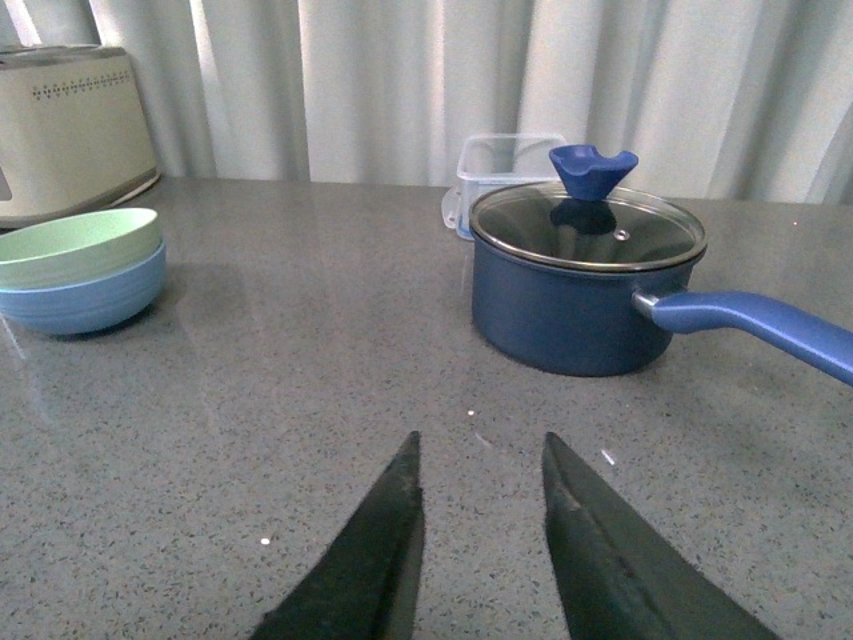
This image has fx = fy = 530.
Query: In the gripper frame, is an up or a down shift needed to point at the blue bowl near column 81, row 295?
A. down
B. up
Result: A
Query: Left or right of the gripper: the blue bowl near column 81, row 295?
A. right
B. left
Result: B
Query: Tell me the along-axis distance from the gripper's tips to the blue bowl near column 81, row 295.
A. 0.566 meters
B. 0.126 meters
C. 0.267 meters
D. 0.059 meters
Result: C
